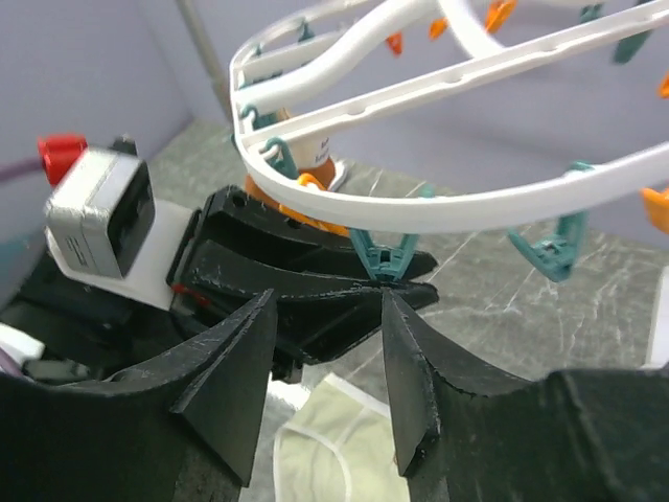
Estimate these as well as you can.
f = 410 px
In camera coordinates, pixel [405, 181] has a depth of 800 millimetres.
The distance between the camera and pixel [29, 291] comes out to 203 millimetres.
Pixel [325, 339] is at a depth of 233 millimetres.
The depth gap between pixel [85, 166] and the farther pixel [628, 245] is 471 millimetres.
The vector from pixel [430, 286] to pixel [405, 181] has a length of 606 millimetres.
